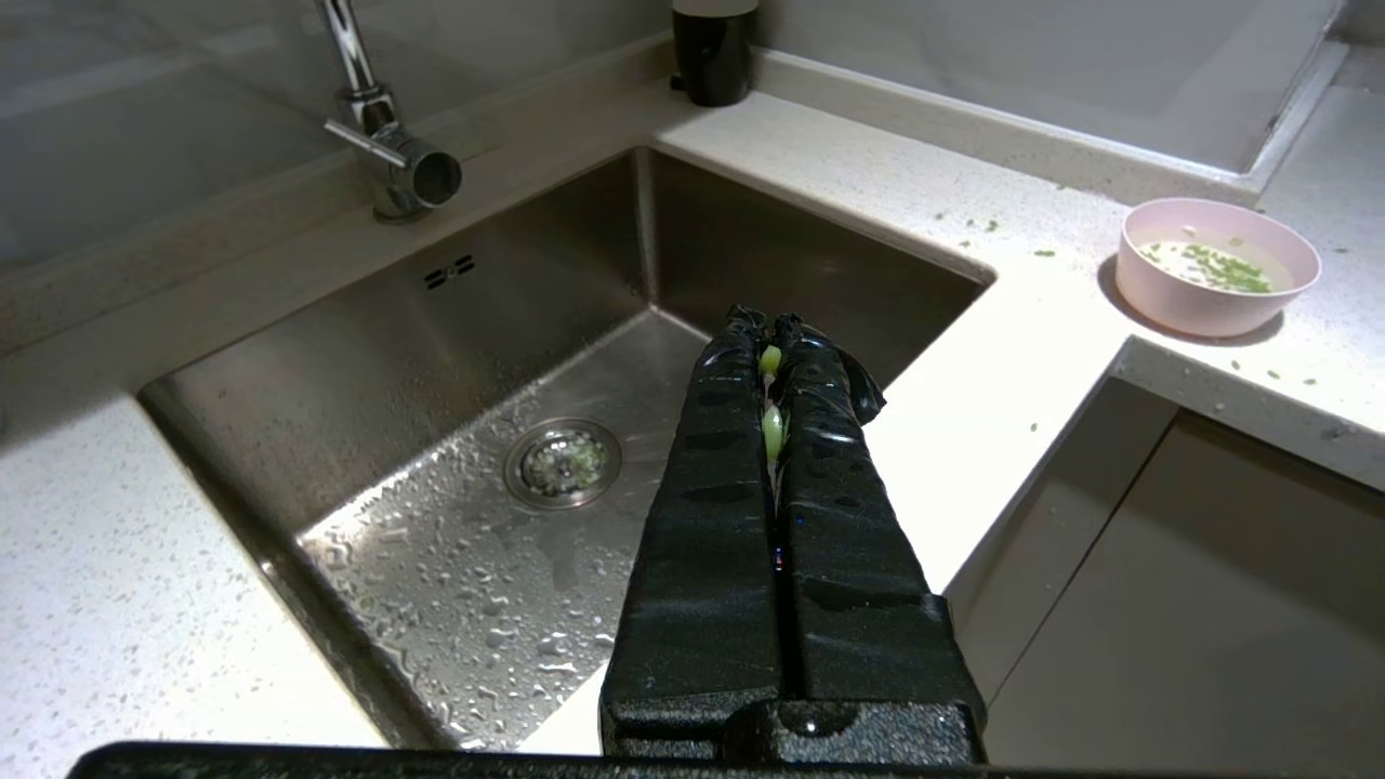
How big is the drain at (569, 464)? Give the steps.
Physical size ≈ 11.5 cm
Opposite edges: (505, 464), (620, 464)
Size in pixels = 620 − 505 = 115 px
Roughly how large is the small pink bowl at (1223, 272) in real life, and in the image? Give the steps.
Physical size ≈ 12.2 cm
Opposite edges: (1120, 249), (1303, 290)
Size in pixels = √((1303 − 1120)² + (290 − 249)²) = 188 px
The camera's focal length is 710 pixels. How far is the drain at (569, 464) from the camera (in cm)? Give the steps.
Depth = focal length × physical size / size in pixels = 710 × 11.5 / 115 = 71.0 cm
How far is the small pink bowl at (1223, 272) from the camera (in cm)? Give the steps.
Depth = focal length × physical size / size in pixels = 710 × 12.2 / 188 = 46.1 cm
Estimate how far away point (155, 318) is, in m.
0.54
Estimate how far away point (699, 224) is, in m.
0.75
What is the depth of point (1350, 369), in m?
0.46
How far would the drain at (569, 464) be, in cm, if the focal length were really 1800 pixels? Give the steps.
Depth = focal length × physical size / size in pixels = 1800 × 11.5 / 115 = 180.0 cm
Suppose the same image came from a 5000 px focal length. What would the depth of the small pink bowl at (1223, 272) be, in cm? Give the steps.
Depth = focal length × physical size / size in pixels = 5000 × 12.2 / 188 = 324.5 cm
